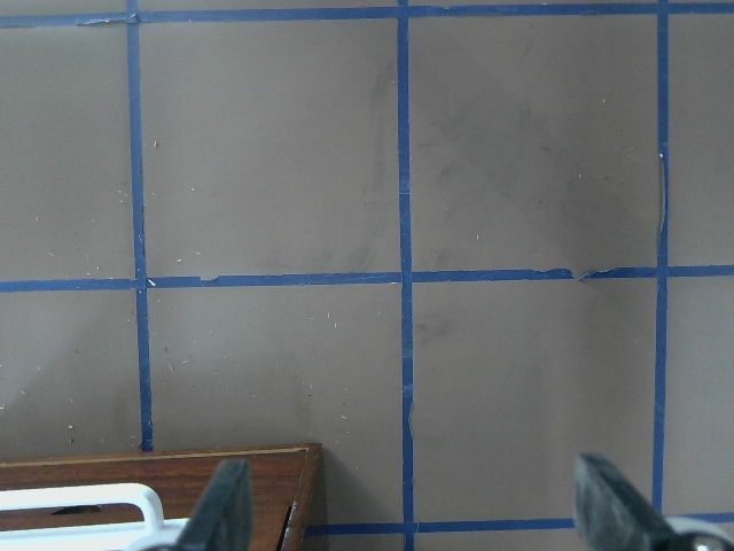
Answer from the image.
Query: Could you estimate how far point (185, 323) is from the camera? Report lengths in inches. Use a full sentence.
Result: Along the camera's viewing axis, point (185, 323) is 19 in out.
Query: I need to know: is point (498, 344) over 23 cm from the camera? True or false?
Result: true
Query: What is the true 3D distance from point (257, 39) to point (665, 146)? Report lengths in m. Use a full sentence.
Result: The Euclidean distance from point (257, 39) to point (665, 146) measures 0.38 m.
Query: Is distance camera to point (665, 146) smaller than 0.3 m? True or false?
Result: false
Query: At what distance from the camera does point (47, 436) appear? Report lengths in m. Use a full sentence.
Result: Relative to the camera, point (47, 436) sits at a depth of 0.50 m.
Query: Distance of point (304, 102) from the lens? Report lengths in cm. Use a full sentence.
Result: Measured from the camera, point (304, 102) is 48 cm away.
